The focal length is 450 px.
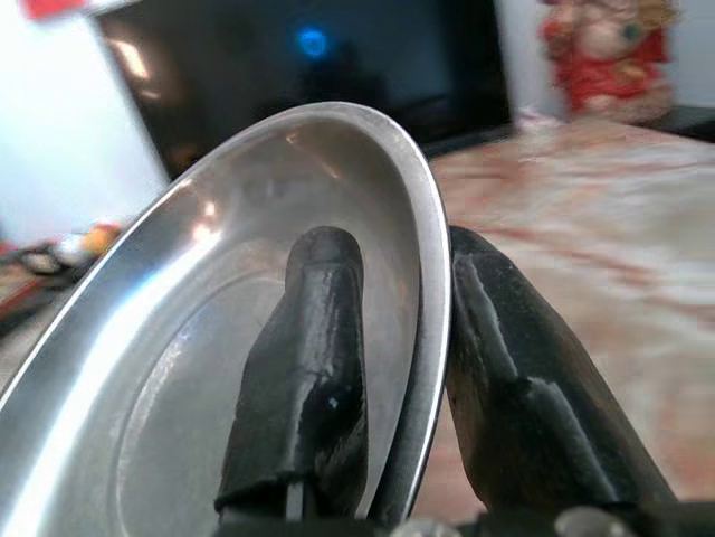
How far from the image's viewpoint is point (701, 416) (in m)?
0.203

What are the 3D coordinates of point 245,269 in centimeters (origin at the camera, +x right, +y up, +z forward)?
(-4.6, -0.2, 19.1)

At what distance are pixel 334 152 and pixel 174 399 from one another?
112 mm

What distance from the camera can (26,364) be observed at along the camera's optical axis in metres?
0.193

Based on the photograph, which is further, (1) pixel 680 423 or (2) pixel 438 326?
(1) pixel 680 423

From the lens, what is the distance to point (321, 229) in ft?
0.304

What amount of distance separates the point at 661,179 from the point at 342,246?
0.471 m

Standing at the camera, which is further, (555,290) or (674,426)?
(555,290)

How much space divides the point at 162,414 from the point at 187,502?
4.5 centimetres

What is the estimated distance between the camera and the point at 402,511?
2.37 inches

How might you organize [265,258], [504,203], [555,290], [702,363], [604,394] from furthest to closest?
[504,203] → [555,290] → [702,363] → [265,258] → [604,394]

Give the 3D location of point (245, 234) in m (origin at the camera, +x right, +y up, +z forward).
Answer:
(-0.048, 0.013, 0.198)

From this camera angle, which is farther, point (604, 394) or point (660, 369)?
point (660, 369)

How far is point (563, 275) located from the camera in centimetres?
33.4

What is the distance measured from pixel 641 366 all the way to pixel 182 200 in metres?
0.249

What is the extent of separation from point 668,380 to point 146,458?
241mm

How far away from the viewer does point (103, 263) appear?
212 mm

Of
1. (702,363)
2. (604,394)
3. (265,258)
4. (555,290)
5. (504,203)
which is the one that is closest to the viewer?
(604,394)

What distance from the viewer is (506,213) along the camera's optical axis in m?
0.474

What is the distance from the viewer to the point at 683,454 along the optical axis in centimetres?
18.9

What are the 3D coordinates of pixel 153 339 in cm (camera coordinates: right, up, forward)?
(-9.0, -3.4, 20.1)

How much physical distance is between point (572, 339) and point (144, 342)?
0.618 feet

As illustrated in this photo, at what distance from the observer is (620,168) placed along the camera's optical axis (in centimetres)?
49.0
